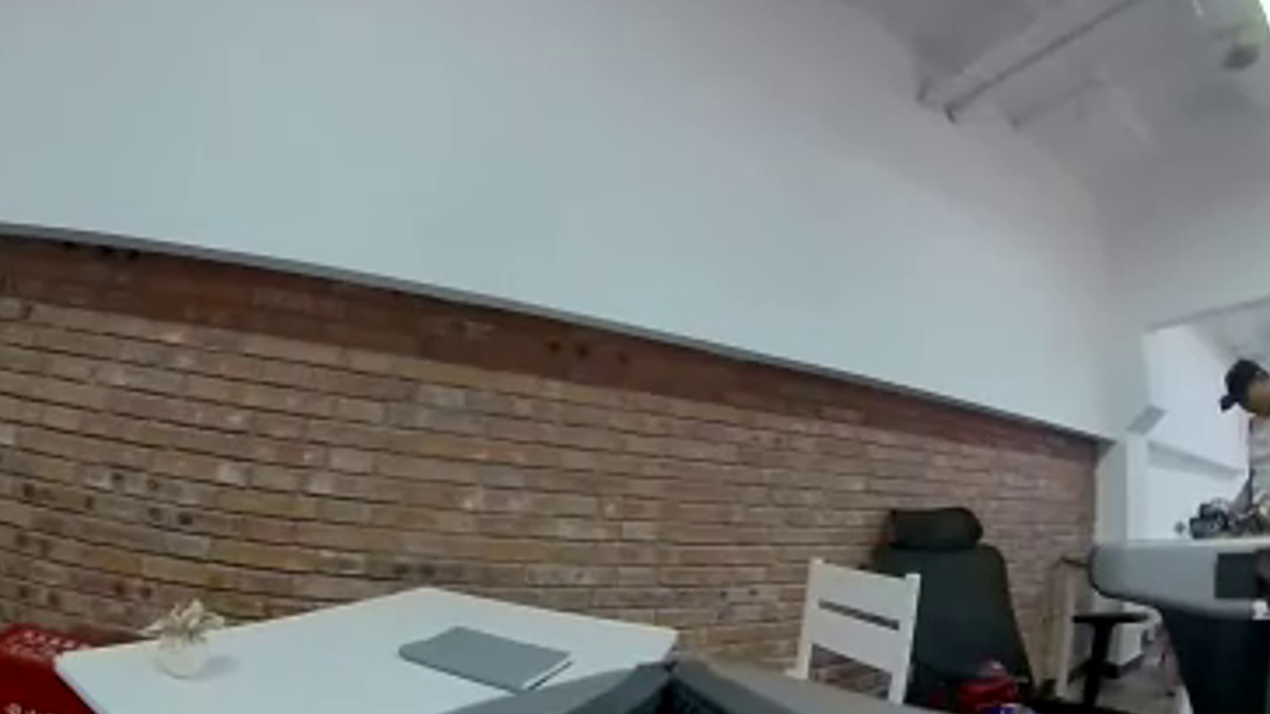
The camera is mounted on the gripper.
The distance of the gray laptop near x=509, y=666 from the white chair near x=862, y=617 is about 105.4 cm.
